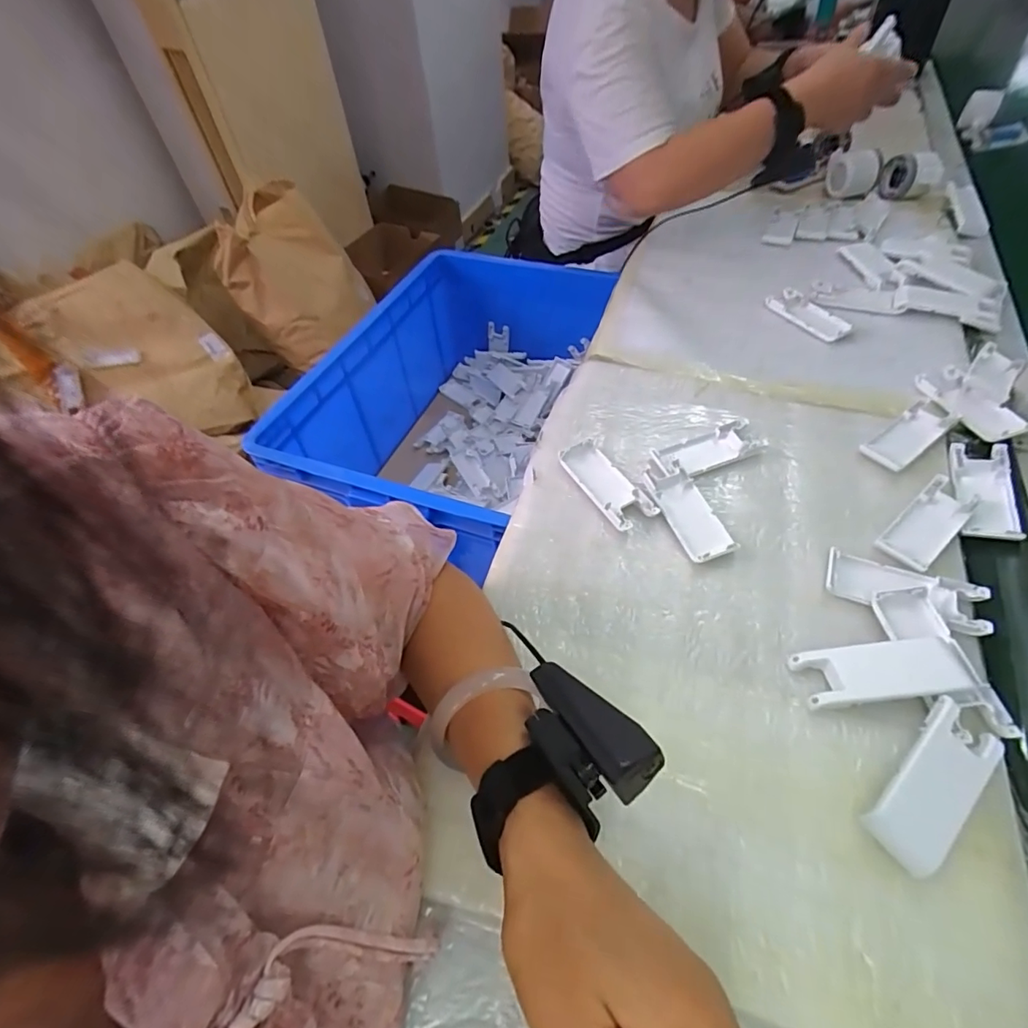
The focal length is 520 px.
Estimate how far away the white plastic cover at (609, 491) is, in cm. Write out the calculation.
Edges: (561, 452), (630, 528)
Physical span ≈ 9.5 cm
Span in the image = √((630 - 561)² + (528 - 452)²) = 103 px
Depth = focal length × physical span / span in the image = 520 × 9.5 / 103 = 48.0 cm
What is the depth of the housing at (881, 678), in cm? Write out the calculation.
Edges: (789, 668), (958, 647)
Physical span ≈ 11.5 cm
Span in the image = √((958 - 789)² + (668 - 647)²) = 170 px
Depth = focal length × physical span / span in the image = 520 × 11.5 / 170 = 35.2 cm
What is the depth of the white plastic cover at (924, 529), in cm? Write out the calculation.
Edges: (948, 479), (883, 553)
Physical span ≈ 8.1 cm
Span in the image = √((948 - 883)² + (553 - 479)²) = 98 px
Depth = focal length × physical span / span in the image = 520 × 8.1 / 98 = 43.0 cm
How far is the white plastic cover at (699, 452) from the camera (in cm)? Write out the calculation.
Edges: (650, 462), (747, 425)
Physical span ≈ 9.9 cm
Span in the image = √((747 - 650)² + (462 - 425)²) = 104 px
Depth = focal length × physical span / span in the image = 520 × 9.9 / 104 = 49.5 cm
